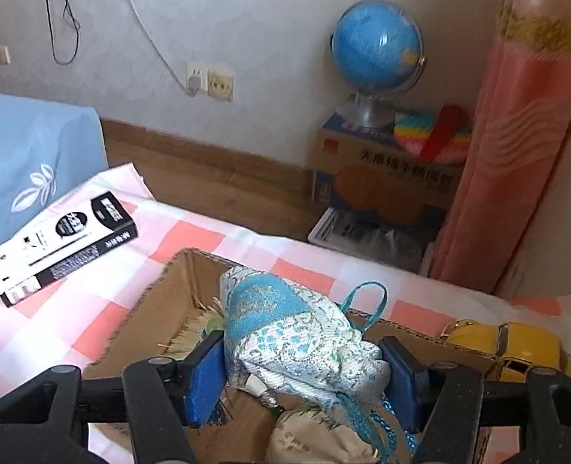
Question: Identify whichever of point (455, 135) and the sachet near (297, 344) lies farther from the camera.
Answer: point (455, 135)

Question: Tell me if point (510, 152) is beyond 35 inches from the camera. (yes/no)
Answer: no

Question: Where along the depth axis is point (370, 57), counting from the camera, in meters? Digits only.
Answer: 0.852

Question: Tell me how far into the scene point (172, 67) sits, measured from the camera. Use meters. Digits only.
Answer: 1.315

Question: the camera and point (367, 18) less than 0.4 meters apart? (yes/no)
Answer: no

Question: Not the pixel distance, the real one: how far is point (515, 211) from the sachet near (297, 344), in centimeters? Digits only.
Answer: 69.8

